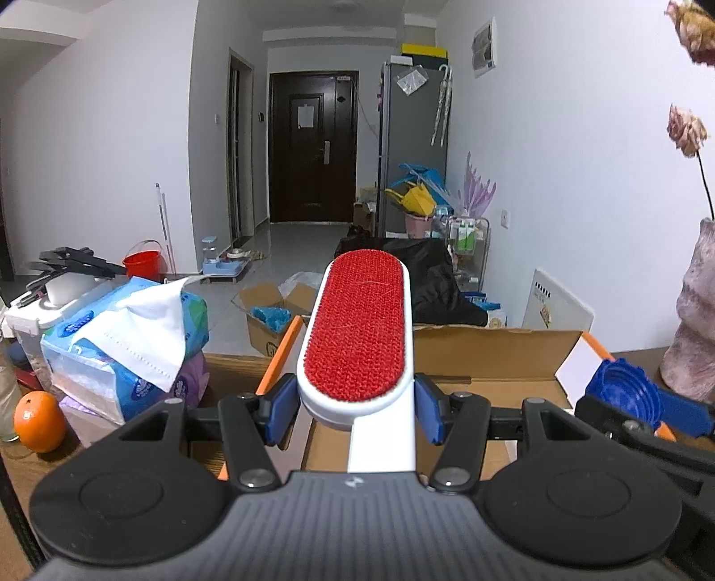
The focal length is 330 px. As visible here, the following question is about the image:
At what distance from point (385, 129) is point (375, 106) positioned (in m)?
1.82

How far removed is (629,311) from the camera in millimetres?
702

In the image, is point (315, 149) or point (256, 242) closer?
point (256, 242)

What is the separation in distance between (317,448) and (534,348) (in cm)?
25.4

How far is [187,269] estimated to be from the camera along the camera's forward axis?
2422 mm

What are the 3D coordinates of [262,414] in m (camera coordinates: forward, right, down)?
(0.103, -0.031, 0.038)

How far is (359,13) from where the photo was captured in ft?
9.26

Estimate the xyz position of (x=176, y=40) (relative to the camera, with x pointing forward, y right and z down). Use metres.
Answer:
(1.662, -1.347, -1.927)

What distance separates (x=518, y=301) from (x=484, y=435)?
1510 mm

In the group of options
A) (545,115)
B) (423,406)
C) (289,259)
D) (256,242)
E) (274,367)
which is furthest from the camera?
(256,242)

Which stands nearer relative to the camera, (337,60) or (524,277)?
(524,277)

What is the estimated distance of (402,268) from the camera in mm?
201

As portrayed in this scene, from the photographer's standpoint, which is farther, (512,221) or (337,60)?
(337,60)

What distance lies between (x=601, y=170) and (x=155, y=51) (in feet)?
9.44

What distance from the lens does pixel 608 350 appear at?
0.78 m

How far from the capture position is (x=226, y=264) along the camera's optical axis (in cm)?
253.6

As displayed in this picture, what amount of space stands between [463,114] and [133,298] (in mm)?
2486

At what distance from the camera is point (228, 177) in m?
3.02

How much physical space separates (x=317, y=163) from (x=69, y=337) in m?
4.42

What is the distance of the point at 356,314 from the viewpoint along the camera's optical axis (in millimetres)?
166

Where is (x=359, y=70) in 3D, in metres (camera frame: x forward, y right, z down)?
(3.637, 0.043, -2.968)

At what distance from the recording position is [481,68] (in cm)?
160.0

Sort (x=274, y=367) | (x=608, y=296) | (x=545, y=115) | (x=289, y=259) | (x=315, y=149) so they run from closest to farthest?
(x=274, y=367) → (x=608, y=296) → (x=545, y=115) → (x=289, y=259) → (x=315, y=149)
